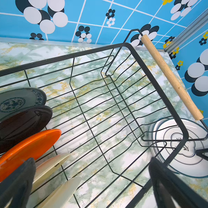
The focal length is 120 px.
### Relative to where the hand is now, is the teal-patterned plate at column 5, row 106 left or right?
left

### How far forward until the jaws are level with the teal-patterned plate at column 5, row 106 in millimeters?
163 mm

